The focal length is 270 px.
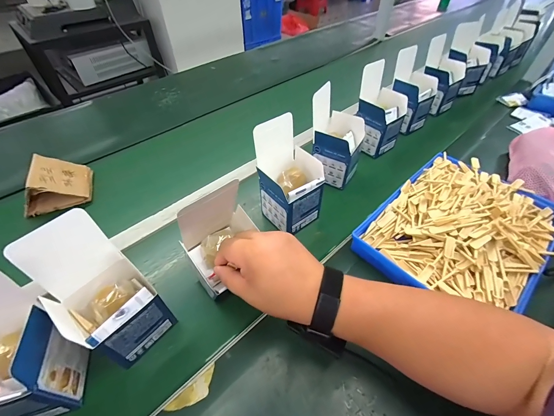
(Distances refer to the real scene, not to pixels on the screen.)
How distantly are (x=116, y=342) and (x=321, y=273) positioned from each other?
25.0 cm

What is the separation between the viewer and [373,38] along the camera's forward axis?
1.18 meters

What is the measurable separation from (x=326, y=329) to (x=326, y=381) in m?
0.12

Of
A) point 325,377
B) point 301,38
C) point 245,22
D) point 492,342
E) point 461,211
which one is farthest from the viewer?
point 245,22

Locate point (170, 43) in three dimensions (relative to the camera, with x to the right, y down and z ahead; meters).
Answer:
(-0.745, -1.145, 1.894)

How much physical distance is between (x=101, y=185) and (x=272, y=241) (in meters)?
0.48

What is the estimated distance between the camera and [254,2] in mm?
2117

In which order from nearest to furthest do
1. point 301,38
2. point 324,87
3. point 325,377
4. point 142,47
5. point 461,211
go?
point 325,377 → point 461,211 → point 324,87 → point 301,38 → point 142,47

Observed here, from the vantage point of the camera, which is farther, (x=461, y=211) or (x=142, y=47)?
(x=142, y=47)

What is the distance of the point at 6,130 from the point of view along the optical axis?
2.320 feet

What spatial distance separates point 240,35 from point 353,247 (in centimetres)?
228.9

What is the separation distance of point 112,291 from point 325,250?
0.36 m

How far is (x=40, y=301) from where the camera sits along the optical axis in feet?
0.96

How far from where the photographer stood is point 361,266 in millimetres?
457

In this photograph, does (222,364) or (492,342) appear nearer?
(492,342)

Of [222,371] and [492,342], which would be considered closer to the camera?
[492,342]

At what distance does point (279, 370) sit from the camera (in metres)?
0.35

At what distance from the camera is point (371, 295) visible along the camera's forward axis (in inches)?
10.75

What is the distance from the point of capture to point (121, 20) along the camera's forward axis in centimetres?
173.7

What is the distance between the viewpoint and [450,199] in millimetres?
462

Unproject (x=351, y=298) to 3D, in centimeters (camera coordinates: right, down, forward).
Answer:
(7.4, 8.9, 26.9)

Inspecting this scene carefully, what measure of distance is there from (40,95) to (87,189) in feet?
6.92

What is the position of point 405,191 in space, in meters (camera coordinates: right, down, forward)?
(0.239, -0.031, 0.506)
